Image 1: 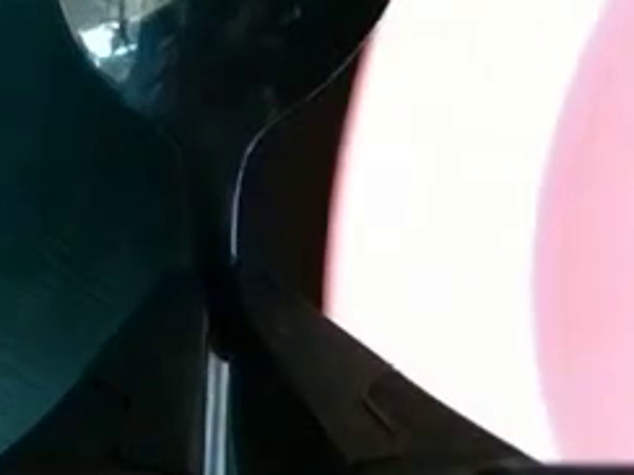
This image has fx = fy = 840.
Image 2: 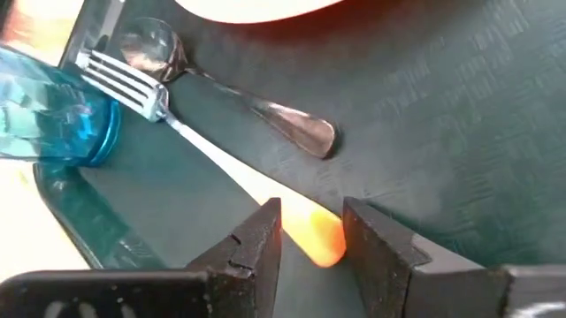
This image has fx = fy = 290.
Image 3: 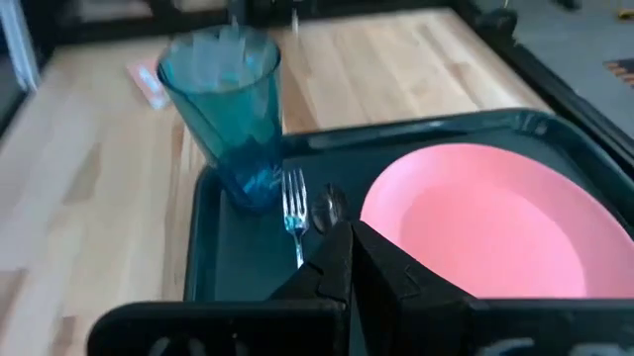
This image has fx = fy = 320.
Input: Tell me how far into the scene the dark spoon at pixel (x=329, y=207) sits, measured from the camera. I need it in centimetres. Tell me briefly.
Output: Maybe 33.1 cm.
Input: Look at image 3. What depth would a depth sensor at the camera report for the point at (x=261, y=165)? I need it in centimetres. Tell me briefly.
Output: Its depth is about 29.2 cm.
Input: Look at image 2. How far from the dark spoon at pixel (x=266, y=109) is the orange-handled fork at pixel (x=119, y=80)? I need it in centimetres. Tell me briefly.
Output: 11.5 cm or so.
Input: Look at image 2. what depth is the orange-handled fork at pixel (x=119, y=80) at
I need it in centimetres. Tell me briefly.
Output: Its depth is about 19.1 cm.
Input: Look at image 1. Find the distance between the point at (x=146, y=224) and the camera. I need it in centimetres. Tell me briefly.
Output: 12.2 cm, roughly.
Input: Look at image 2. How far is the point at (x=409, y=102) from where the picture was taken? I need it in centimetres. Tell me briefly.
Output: Looks like 11.3 cm.
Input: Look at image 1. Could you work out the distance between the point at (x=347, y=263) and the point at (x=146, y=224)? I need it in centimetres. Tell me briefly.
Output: Just about 3.1 cm.
